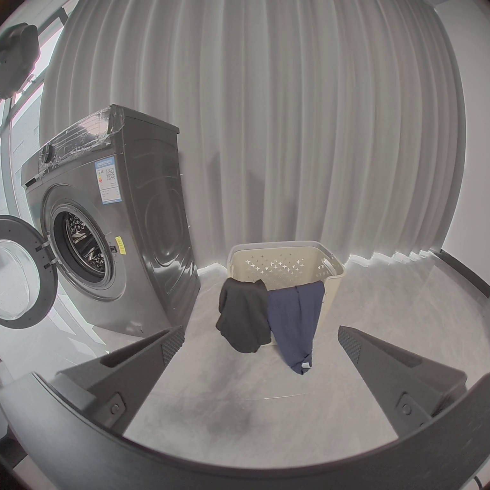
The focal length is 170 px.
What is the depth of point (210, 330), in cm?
67.9
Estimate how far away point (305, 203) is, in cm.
88.6
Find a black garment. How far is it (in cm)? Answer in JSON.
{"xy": [242, 324], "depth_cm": 45.4}
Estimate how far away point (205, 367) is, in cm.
52.5
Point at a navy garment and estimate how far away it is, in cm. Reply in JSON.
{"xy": [293, 308], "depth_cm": 45.6}
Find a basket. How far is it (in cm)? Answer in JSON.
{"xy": [283, 264], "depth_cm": 71.5}
